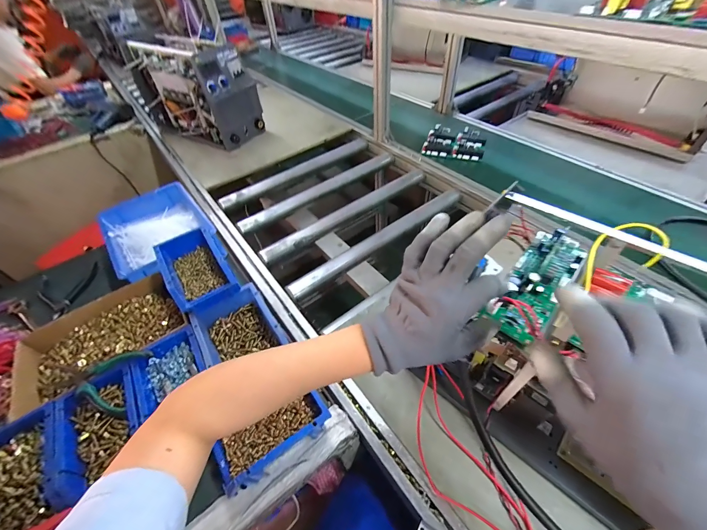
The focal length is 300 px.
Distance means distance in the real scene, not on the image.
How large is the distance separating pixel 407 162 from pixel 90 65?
2293 millimetres

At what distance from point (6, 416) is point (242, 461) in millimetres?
414

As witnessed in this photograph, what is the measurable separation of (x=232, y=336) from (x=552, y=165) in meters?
1.014

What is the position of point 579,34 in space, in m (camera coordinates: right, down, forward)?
(0.422, -0.429, 0.564)

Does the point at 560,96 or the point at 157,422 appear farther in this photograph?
the point at 560,96

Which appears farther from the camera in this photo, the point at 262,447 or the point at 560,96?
the point at 560,96

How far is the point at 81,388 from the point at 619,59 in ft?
3.461

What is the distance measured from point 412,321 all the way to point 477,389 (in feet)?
1.011

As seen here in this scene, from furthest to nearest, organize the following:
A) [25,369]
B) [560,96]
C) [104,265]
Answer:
[560,96] → [104,265] → [25,369]

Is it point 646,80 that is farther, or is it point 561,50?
point 646,80

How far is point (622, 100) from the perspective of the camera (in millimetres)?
1055

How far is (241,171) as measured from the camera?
1.057 meters

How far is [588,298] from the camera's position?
22.1 cm

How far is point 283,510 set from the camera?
659 mm

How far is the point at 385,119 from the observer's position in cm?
104.4

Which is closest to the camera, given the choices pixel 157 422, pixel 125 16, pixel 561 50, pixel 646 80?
pixel 157 422

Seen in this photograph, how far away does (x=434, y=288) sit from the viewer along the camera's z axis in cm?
27.6

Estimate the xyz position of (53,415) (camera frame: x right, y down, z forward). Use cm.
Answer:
(-43.5, 21.9, 44.0)

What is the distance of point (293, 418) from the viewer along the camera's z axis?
0.449 metres

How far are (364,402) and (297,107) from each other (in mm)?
1167

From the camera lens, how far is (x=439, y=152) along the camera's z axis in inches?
40.23

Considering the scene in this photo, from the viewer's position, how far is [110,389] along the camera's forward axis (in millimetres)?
474

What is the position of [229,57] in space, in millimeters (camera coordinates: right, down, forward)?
(-409, -683, 999)
